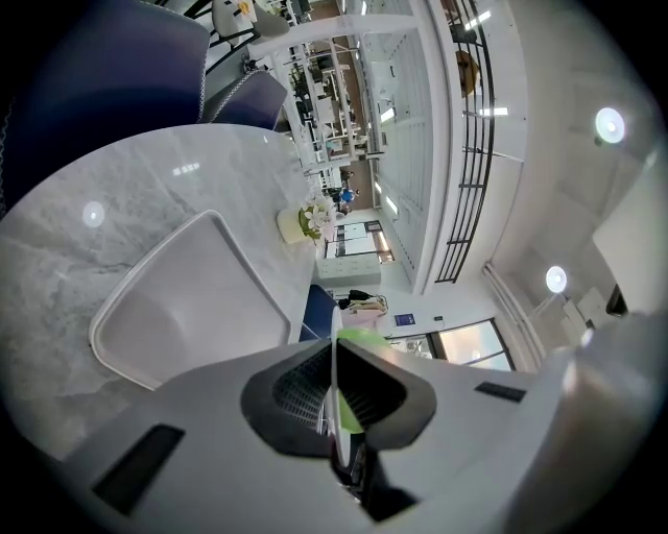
> Estimate how far from the lens the surface at column 192, row 264 is. Measure in cm.
About 19.1 cm
> What is the distance between the camera and the surface at column 223, row 225? Measure in cm.
About 24.3 cm
> Is the surface at column 455, row 261 in front of the surface at column 235, row 235, as seen from the camera?
No
> Find the real distance, not the image one, between the surface at column 425, row 266 and the surface at column 232, row 171. Measure in cm.
About 381.7 cm
> What's the spatial distance between the surface at column 257, row 347 and the surface at column 235, row 235? Measure in cm.
About 25.4 cm
